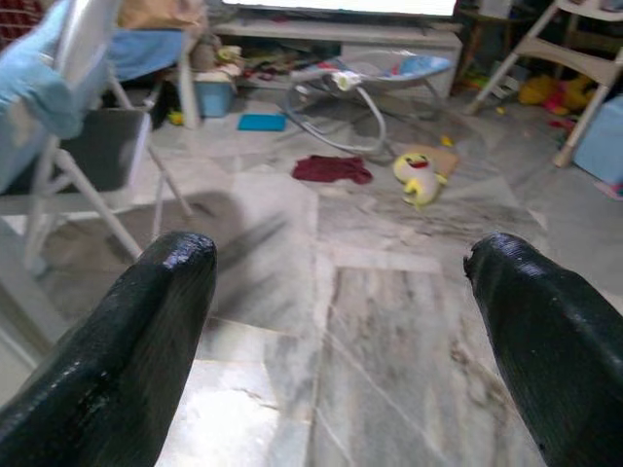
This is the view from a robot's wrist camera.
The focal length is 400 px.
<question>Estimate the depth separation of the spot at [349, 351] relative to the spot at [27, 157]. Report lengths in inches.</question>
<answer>The spot at [349, 351] sits 12.3 inches further back.</answer>
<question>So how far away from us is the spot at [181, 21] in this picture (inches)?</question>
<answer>Roughly 56.9 inches from the viewpoint.</answer>
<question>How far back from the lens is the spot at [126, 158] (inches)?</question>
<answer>The spot at [126, 158] sits about 32.7 inches away.</answer>
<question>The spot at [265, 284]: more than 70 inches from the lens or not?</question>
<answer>No.</answer>
